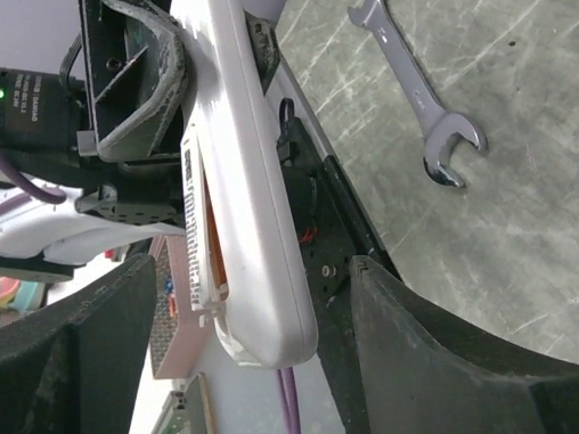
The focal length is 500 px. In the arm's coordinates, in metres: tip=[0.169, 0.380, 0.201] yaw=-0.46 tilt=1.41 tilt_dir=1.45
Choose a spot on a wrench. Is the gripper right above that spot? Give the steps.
Wrench: pixel (450, 127)
Spot straight below the gripper: (250, 263)
Offset right in the picture ≈ -0.077 m, after correcting for the viewing angle (in raw pixels, the point is right of the landing spot)
Offset up in the picture ≈ 0.120 m
Picture right, in the arm's axes = (cos(yaw), sin(yaw)) = (cos(-0.46), sin(-0.46)) = (0.896, -0.444)
Picture up, in the arm's axes = (-sin(yaw), cos(yaw)) = (0.444, 0.896)
Move = offset right × picture right + offset up × picture up = -0.077 × (0.896, -0.444) + 0.120 × (0.444, 0.896) = (-0.016, 0.142) m
New position = tip + move = (0.169, 0.380) + (-0.016, 0.142) = (0.153, 0.522) m
Length of the move = √((-0.016)² + 0.142²) = 0.143 m
Lined up (within 0.02 m)? 0.143 ≥ 0.02, so no
